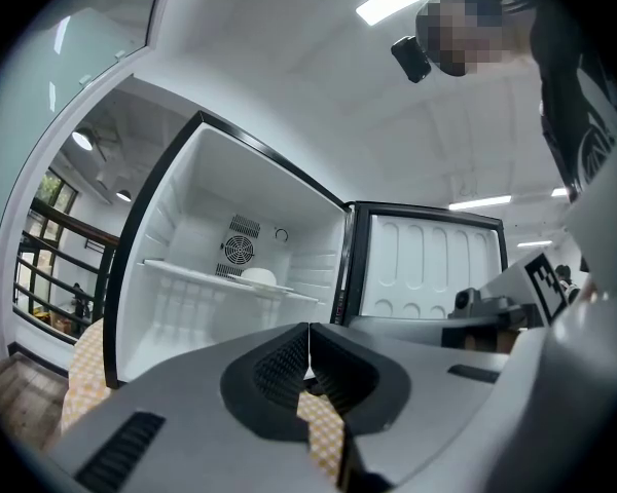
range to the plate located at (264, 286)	29 centimetres.
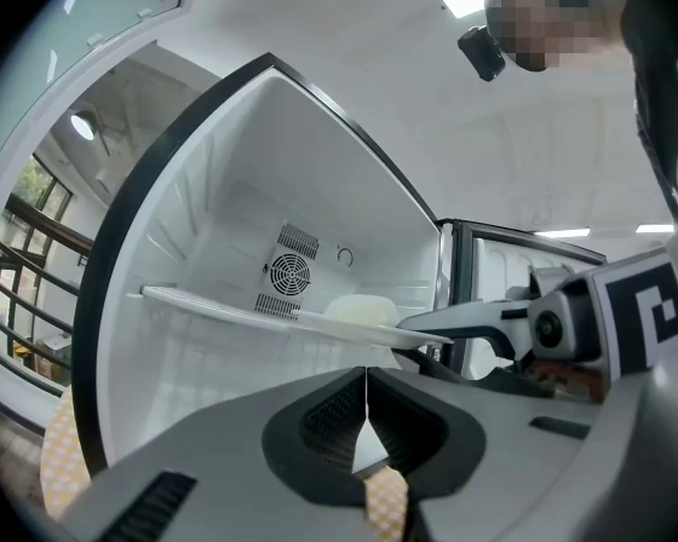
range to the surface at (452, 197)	291 centimetres.
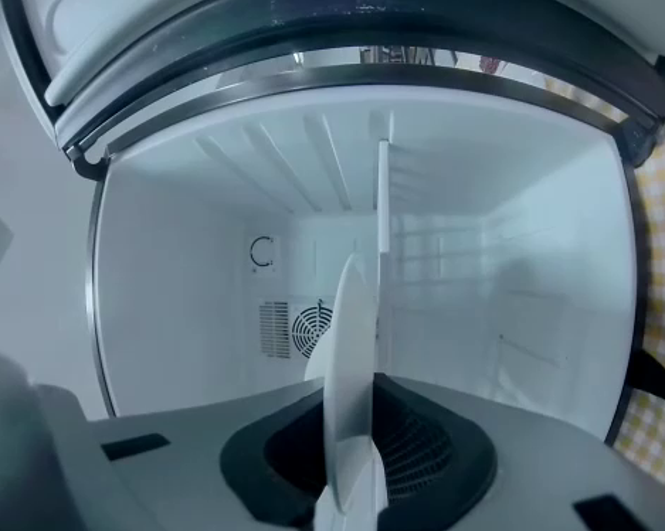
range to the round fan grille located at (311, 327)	30 centimetres.
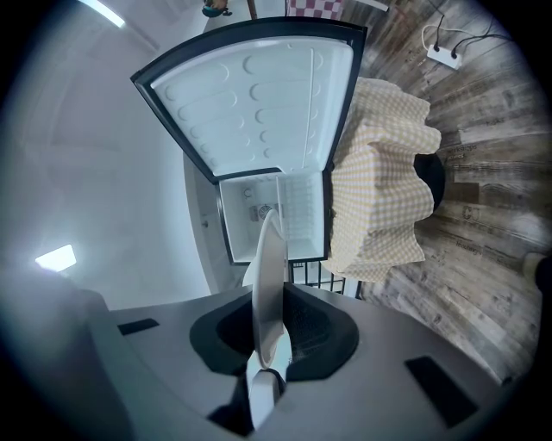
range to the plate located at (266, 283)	9 centimetres.
